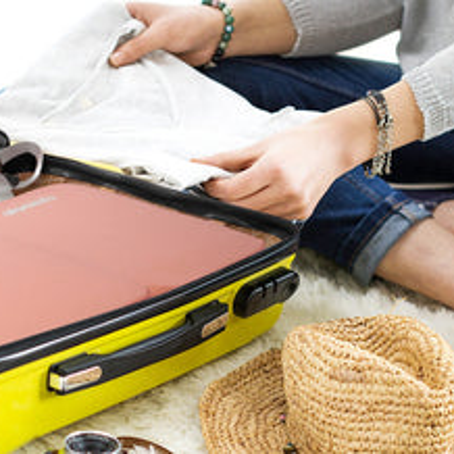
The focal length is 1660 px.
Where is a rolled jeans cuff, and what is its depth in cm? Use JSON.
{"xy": [386, 240], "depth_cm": 185.1}
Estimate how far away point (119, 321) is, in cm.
149.4
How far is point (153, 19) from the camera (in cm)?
201.9
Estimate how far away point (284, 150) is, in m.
1.69
